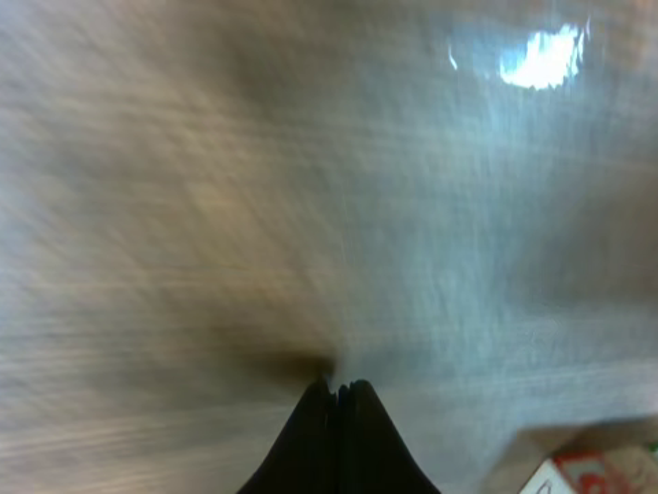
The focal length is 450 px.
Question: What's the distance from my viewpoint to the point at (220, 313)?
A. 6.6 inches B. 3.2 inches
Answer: B

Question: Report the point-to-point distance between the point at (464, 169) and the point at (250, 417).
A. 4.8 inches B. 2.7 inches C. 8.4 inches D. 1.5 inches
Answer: B

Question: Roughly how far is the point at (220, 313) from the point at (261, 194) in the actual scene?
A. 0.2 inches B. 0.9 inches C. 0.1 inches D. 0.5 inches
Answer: B

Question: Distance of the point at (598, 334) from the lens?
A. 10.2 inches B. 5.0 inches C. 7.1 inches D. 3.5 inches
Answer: B

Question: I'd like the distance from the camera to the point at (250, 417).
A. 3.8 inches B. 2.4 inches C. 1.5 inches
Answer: A

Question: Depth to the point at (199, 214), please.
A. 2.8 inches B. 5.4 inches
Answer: A

